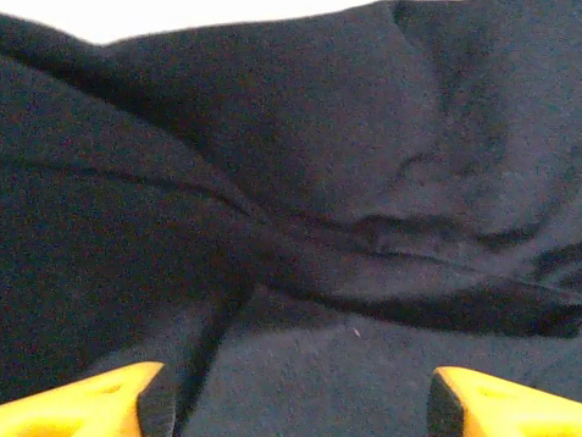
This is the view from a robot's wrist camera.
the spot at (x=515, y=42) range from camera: 0.151 m.
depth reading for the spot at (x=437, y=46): 0.144 m.
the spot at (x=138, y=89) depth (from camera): 0.112 m.
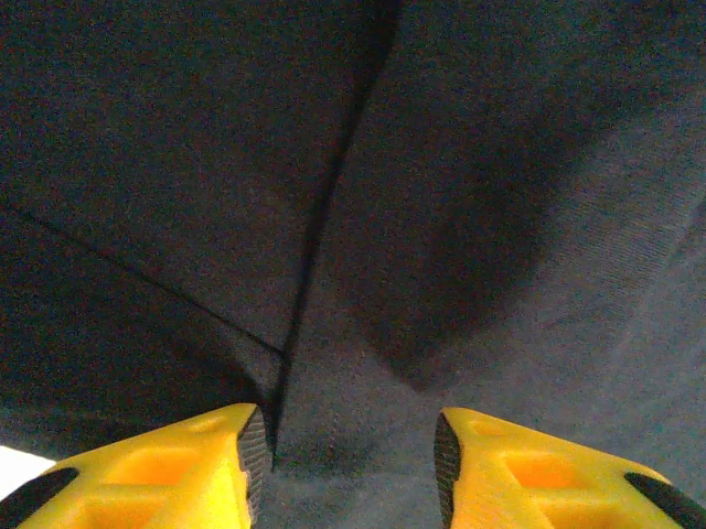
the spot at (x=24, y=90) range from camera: 0.060 m.
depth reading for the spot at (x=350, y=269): 0.095 m.
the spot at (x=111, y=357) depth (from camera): 0.081 m.
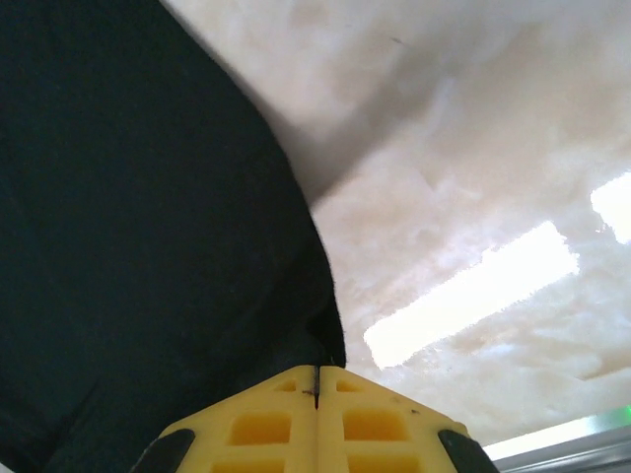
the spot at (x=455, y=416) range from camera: 0.181 m.
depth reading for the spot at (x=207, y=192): 0.153 m.
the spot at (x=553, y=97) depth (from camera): 0.116 m.
